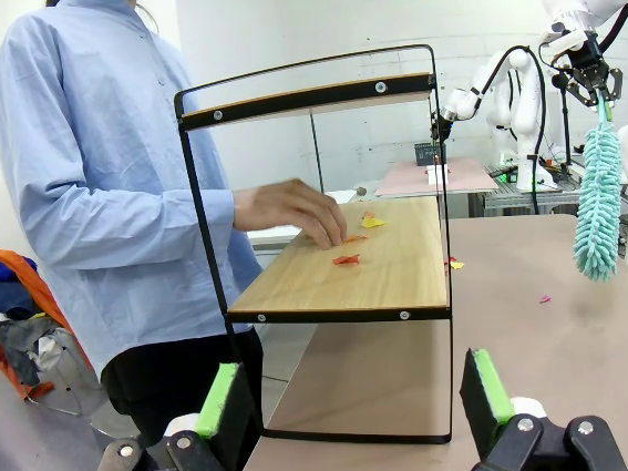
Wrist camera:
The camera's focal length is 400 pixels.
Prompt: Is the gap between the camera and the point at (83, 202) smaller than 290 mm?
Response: No.

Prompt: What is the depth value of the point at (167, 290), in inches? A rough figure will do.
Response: 20 in.

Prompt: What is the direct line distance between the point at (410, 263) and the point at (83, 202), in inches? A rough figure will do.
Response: 14 in.

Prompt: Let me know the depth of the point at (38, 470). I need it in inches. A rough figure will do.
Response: 49 in.

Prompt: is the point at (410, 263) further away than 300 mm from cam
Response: Yes.

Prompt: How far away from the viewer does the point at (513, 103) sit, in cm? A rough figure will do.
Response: 232 cm.

